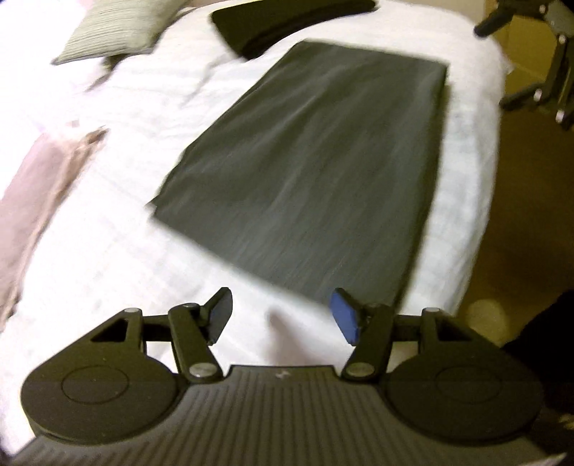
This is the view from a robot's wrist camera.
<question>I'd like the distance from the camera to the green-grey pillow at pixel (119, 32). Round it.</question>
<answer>49 centimetres</answer>
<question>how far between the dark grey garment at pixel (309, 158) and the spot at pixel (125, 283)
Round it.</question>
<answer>27 centimetres</answer>
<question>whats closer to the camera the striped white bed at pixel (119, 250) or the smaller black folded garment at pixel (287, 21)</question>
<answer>The striped white bed</answer>
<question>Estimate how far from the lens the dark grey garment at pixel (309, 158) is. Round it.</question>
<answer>24 centimetres</answer>
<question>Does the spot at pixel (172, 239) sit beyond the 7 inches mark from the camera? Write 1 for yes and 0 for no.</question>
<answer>1</answer>
